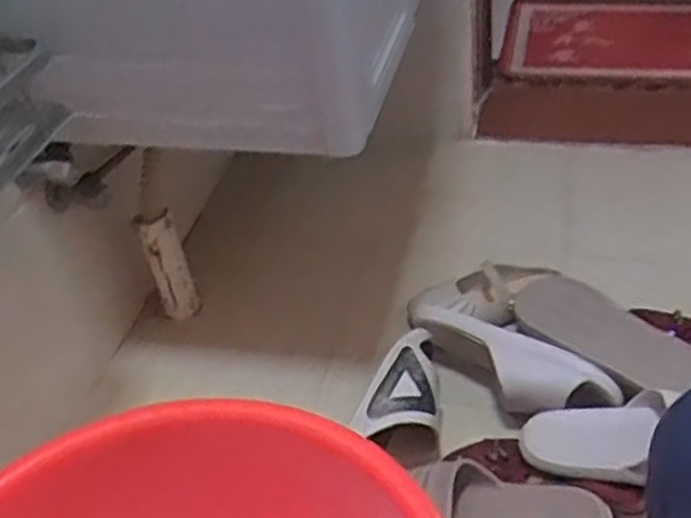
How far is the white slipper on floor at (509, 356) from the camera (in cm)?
96.3
